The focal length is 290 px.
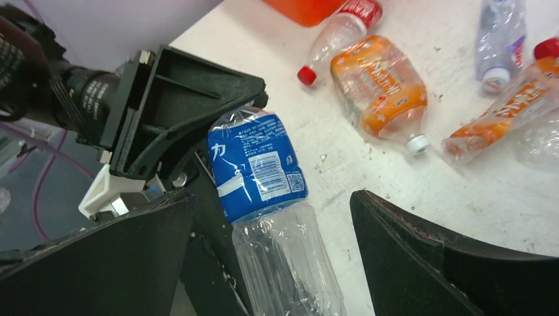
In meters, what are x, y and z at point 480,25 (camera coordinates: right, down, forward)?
(0.335, -0.219, 0.467)

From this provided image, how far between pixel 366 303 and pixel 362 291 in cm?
1.5

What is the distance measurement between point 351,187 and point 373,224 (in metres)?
0.339

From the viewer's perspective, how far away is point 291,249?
0.634 feet

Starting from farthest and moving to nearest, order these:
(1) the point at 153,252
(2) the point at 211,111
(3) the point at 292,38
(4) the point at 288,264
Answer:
1. (3) the point at 292,38
2. (2) the point at 211,111
3. (4) the point at 288,264
4. (1) the point at 153,252

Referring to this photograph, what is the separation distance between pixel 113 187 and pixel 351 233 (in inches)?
12.70

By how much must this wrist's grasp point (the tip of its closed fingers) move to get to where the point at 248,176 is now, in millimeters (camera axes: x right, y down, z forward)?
(-17, -5, 47)

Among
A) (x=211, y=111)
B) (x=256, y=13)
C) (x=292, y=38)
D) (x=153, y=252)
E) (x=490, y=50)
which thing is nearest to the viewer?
(x=153, y=252)

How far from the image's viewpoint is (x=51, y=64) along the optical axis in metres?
0.217

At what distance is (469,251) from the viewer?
0.067 metres

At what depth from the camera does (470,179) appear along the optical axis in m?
0.403

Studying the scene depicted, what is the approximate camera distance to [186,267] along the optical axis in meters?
0.471

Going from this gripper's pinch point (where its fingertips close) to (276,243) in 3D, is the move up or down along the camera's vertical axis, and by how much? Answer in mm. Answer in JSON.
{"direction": "down", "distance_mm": 40}

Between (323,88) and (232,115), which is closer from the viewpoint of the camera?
(232,115)

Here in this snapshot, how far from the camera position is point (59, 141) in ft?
2.188

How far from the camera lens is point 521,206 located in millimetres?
375

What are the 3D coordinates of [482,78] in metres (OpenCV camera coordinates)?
(0.307, -0.119, 0.423)

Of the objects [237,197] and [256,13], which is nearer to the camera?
[237,197]

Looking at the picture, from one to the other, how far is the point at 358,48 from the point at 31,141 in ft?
2.428

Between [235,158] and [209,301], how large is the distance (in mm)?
335

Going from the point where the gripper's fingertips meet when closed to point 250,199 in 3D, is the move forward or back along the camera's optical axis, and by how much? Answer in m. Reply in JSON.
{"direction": "forward", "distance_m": 0.045}

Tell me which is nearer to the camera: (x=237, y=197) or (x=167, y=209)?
(x=167, y=209)

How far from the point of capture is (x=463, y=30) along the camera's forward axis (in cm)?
48.5

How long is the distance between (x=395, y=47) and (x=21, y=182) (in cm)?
83.5

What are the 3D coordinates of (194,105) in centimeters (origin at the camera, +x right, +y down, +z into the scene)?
(-6.3, -4.0, 21.9)

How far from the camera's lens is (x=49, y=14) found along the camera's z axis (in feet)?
1.779

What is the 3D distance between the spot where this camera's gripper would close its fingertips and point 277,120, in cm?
8.3
